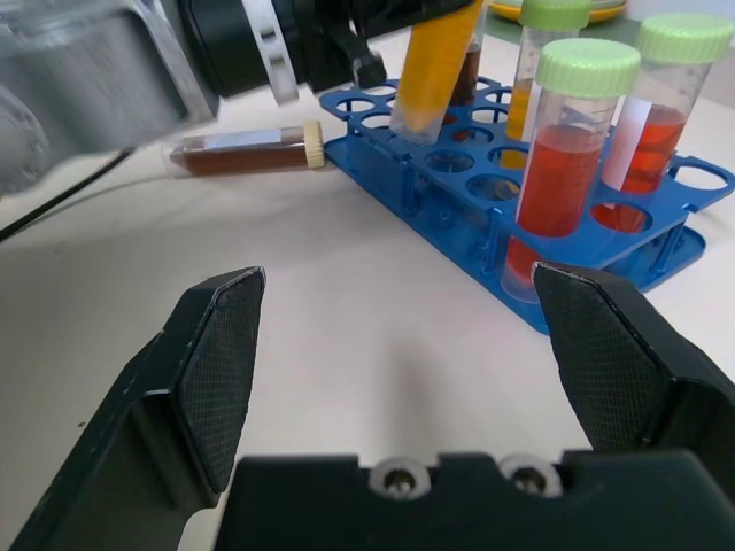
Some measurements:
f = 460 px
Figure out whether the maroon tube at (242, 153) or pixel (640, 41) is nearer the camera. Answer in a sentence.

That's pixel (640, 41).

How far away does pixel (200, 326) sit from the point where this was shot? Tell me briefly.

About 7.1 cm from the camera.

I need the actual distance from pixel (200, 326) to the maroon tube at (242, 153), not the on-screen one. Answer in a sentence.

It's about 27.2 cm.

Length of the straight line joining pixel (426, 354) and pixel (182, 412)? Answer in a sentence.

It comes to 14.9 cm.

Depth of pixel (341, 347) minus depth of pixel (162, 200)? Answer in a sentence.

I'd say -10.4 cm.

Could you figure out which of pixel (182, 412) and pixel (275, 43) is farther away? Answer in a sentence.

The farther one is pixel (275, 43).

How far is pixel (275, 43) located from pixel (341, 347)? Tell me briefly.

12.7 cm

